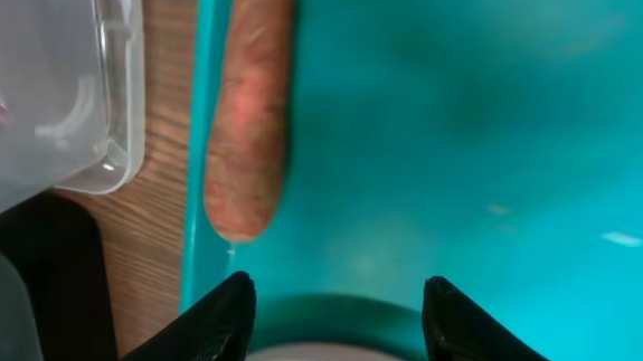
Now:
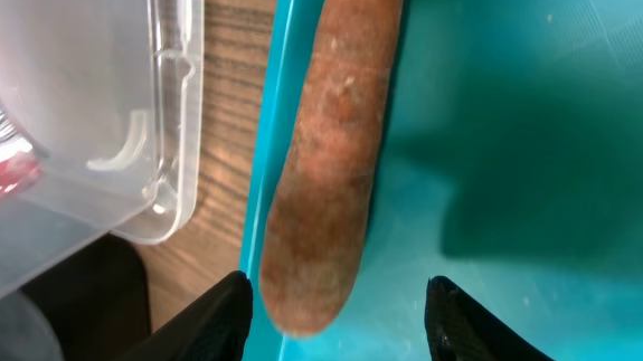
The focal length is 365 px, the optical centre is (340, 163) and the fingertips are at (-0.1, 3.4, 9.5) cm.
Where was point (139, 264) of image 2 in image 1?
[91, 223]
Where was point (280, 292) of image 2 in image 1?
[220, 202]
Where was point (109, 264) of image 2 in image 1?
[62, 221]
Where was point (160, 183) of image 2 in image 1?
[109, 143]
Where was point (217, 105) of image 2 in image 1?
[157, 68]
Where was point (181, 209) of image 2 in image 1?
[131, 164]
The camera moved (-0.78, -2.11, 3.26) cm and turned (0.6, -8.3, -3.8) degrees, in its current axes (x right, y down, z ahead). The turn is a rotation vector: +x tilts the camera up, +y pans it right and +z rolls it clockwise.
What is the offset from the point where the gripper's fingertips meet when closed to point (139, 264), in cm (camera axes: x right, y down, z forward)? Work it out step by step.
Match in image 1: (91, 223)
Lens distortion: small
With the camera's turn undone = (91, 223) rotated by (-0.6, 8.3, 3.8) degrees = (158, 208)
Parallax in y = 208 - 264 = -56 px
Pixels from centre = 208 - 163 = 45 px
Depth = (focal length × move down - pixels from centre × move ahead) / parallax = (365 × (-2.11) - 45 × 3.26) / (-56) = (-770.15 - 146.7) / (-56) = -916.85 / (-56) = 16.4 cm
Right of the camera ≈ -9.2 cm
Down from the camera ≈ 4.6 cm
From the fingertips = (right, down, depth) - fingertips = (-9.2, 4.6, 16.4) - (-0.1, 3.4, 9.5) = (-9.1, 1.2, 6.9) cm
Between the fingers? no
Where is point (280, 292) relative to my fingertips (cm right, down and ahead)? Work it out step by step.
Match in image 1: (220, 202)
Lens distortion: small
With the camera's turn undone = (220, 202) rotated by (-0.6, 8.3, 3.8) degrees = (274, 198)
Parallax in y = 198 - 292 = -94 px
Pixels from centre = 198 - 163 = 35 px
Depth = (focal length × move down - pixels from centre × move ahead) / parallax = (365 × (-2.11) - 35 × 3.26) / (-94) = (-770.15 - 114.1) / (-94) = -884.25 / (-94) = 9.4 cm
Right of the camera = (x - centre x) × depth / focal length = (280 - 340) × 9.4 / 365 = -1.5 cm
Down from the camera = (y - centre y) × depth / focal length = (292 - 163) × 9.4 / 365 = 3.3 cm
From the fingertips = (right, down, depth) - fingertips = (-1.5, 3.3, 9.4) - (-0.1, 3.4, 9.5) = (-1.4, -0.1, -0.1) cm
Between the fingers? yes
